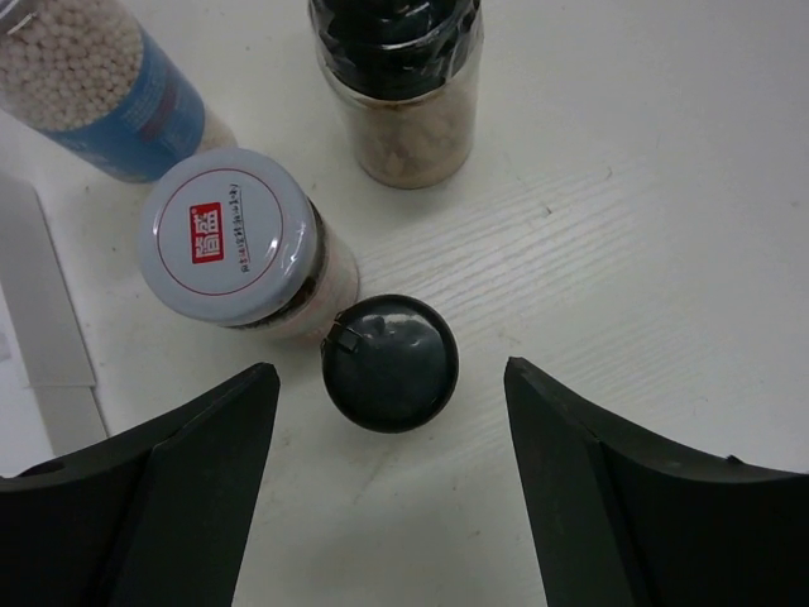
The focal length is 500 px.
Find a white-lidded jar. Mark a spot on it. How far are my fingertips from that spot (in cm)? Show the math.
Where the fingertips would meet: pixel (389, 372), depth ≈ 14.9 cm
White-lidded jar: pixel (240, 253), depth ≈ 16.5 cm
Ahead = object depth − fingertip depth = 16.5 − 14.9 = 1.6 cm
Right of the fingertips ≈ -5.0 cm
Down from the fingertips ≈ -3.7 cm
Total distance = √(ahead² + right² + down²) = √(1.6² + (-5.0)² + (-3.7)²) = 6.4 cm
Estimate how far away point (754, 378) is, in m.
0.236
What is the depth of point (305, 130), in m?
0.274
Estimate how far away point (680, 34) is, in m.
0.265
